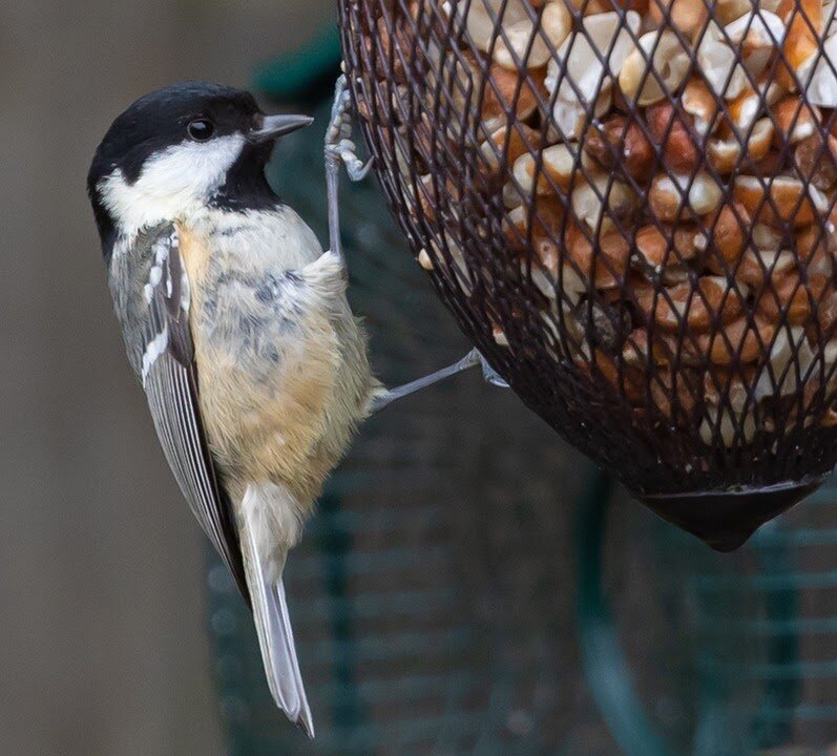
Estimate the distance between the camera and the bird perched on feeder at pixel (234, 331). I need it in centimetres. Roughly is fine.
30
What would a ruler say the bird perched on feeder at pixel (234, 331) is, lengthwise in centimetres? Roughly is fine.
10
